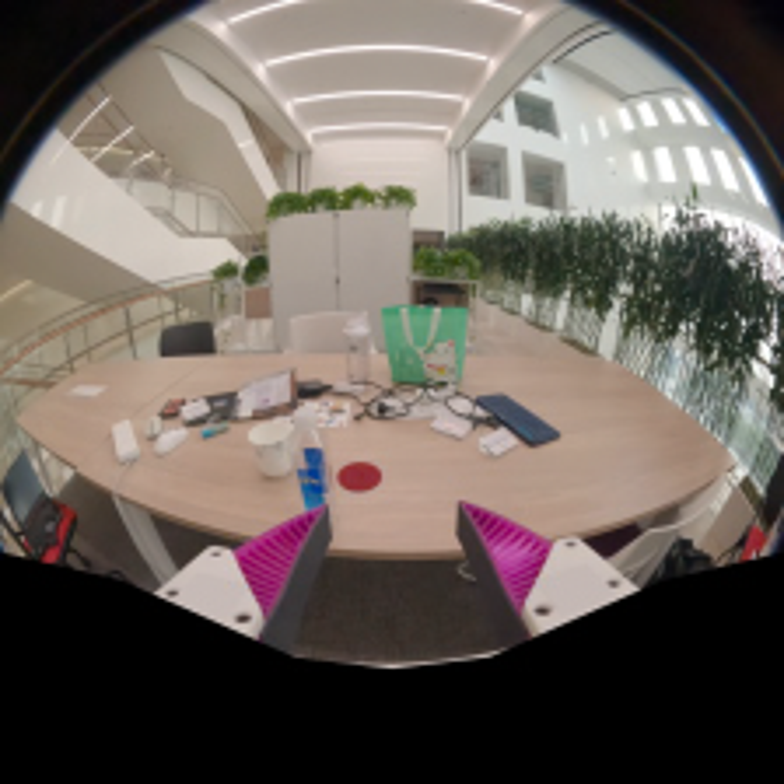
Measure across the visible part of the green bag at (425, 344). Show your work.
Physical size ≈ 25.4 cm
Edge pixels: (386, 344), (463, 344)
Apparent size = 463 - 386 = 77 px
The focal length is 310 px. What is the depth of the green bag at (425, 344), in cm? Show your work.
Depth = focal length × physical size / apparent size = 310 × 25.4 / 77 = 102.3 cm
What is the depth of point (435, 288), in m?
3.454
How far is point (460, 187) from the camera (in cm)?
614.4
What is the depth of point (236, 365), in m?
1.226
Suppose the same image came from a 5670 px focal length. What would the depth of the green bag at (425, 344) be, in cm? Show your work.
Depth = focal length × physical size / apparent size = 5670 × 25.4 / 77 = 1870.4 cm
